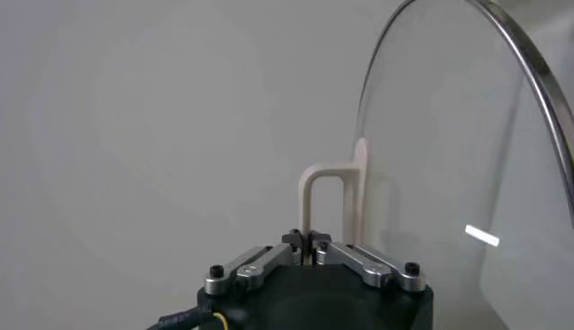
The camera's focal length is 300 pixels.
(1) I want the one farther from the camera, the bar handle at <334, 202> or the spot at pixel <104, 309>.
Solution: the spot at pixel <104, 309>
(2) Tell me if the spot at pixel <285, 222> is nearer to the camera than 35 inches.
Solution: yes
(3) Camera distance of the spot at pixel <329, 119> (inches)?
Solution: 21.5 inches
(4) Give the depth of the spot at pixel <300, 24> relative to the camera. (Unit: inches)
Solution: 20.3 inches
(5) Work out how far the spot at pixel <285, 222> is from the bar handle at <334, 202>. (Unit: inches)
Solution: 4.3 inches
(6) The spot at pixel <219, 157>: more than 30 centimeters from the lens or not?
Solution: yes
